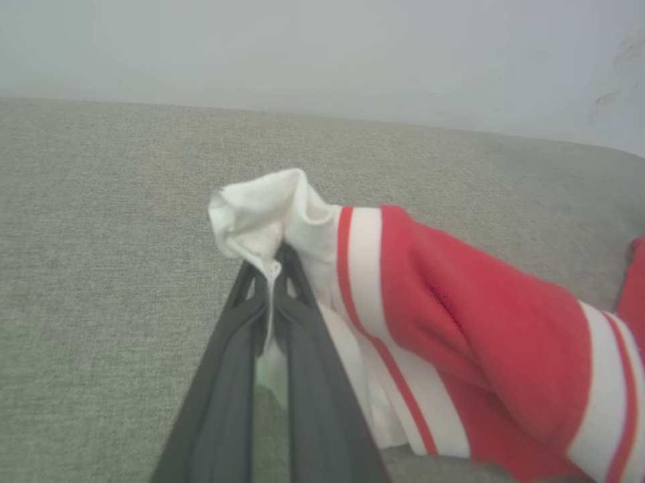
The depth of the spot at pixel <54, 115> is two hundred fifty-four millimetres.
In camera coordinates, the spot at pixel <159, 435> has a depth of one hundred seventeen millimetres.
The z-distance from the camera to the spot at pixel <5, 170> is one hundred eighty-nine millimetres.
Going straight from the spot at pixel <31, 443> to the spot at pixel <80, 359> covers thirty-two millimetres.
